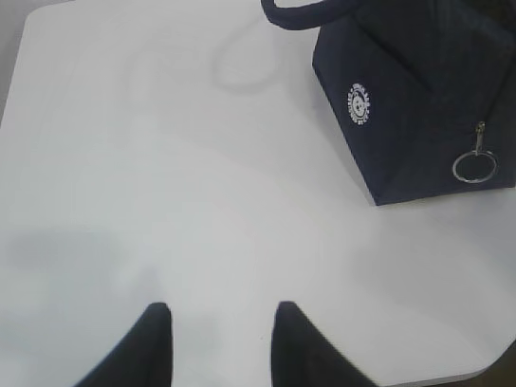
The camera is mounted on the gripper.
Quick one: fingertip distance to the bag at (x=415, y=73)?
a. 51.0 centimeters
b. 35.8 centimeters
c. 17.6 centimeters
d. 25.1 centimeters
d
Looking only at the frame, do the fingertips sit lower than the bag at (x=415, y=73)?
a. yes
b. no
a
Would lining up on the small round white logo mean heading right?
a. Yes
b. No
a
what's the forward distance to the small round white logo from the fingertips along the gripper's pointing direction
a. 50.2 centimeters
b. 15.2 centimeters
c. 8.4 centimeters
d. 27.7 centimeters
d
